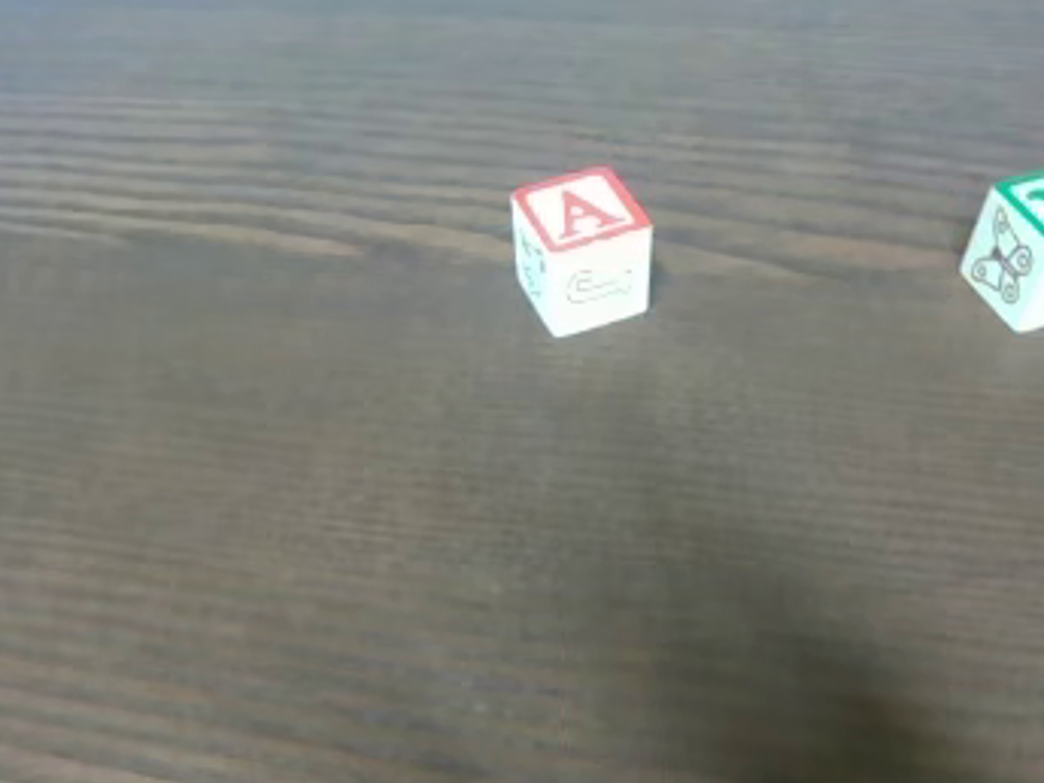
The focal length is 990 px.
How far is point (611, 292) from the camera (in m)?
0.271
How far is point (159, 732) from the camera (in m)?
0.211
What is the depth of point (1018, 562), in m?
0.232
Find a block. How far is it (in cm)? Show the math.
Pixel: (581, 226)
Opposite edges: (565, 178), (603, 321)
Span in the image = sqrt((603 - 565)**2 + (321 - 178)**2) = 148 px
True span ~ 4.0 cm
Depth = focal length * true span / span in the image = 990 * 4.0 / 148 = 26.8 cm
